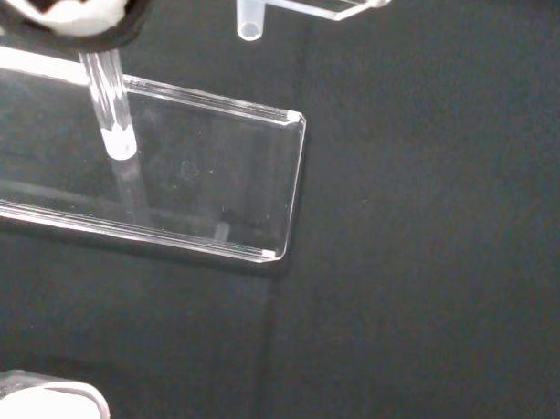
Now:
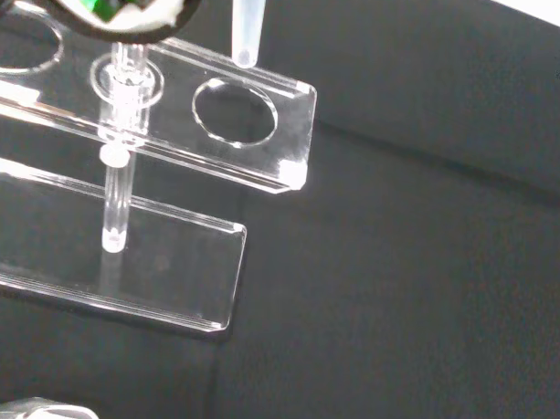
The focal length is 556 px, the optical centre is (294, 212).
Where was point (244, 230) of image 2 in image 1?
[302, 120]
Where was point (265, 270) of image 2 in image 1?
[334, 175]
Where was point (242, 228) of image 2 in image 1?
[299, 117]
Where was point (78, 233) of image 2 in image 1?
[73, 135]
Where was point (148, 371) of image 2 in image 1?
[177, 321]
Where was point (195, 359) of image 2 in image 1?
[242, 301]
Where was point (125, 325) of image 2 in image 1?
[143, 258]
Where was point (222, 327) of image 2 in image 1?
[277, 256]
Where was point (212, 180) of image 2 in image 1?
[255, 53]
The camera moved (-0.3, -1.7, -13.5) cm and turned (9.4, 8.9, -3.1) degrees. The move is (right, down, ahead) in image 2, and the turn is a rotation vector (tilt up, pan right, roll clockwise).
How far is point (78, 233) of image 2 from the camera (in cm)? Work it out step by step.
Match in image 1: (73, 135)
Lens distortion: small
Without the rotation = (73, 135) rotated by (-9.4, -8.9, 3.1) degrees = (-29, 209)
Disparity in x = -29 − 78 = -107 px
Pixels from centre = -29 − 294 = -323 px
Depth = (focal length × move right − pixels from centre × move ahead) / disparity = (556 × (-0.3) − (-323) × (-13.5)) / (-107) = (-166.8 − 4360.5) / (-107) = -4527.3 / (-107) = 42.3 cm
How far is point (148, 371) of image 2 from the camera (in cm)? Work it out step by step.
Match in image 1: (177, 321)
Lens distortion: small
Without the rotation = (177, 321) rotated by (-9.4, -8.9, 3.1) degrees = (66, 418)
Disparity in x = 66 − 148 = -82 px
Pixels from centre = 66 − 294 = -228 px
Depth = (focal length × move right − pixels from centre × move ahead) / disparity = (556 × (-0.3) − (-228) × (-13.5)) / (-82) = (-166.8 − 3078) / (-82) = -3244.8 / (-82) = 39.6 cm
